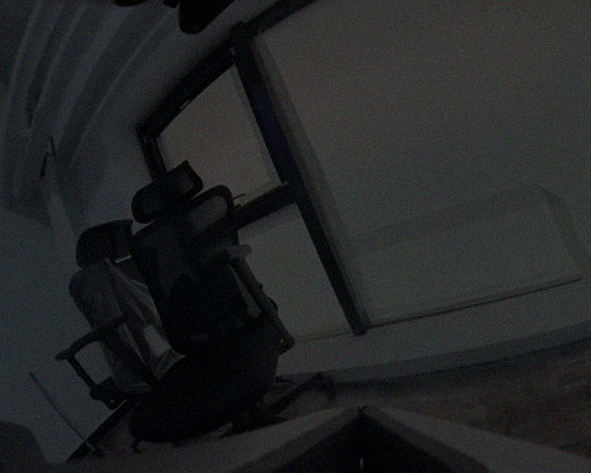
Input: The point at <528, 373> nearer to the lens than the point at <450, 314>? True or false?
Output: True
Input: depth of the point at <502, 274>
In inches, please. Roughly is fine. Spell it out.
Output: Thirty-four inches
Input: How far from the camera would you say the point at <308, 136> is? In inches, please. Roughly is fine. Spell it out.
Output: Forty-six inches
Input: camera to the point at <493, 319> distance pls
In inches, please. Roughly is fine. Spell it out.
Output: Twenty-nine inches
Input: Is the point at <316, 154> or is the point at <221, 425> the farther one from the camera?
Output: The point at <316, 154>
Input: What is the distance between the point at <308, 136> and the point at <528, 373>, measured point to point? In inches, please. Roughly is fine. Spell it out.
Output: Fifty-three inches
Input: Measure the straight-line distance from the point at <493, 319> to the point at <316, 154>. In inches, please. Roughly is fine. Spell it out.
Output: Forty-three inches
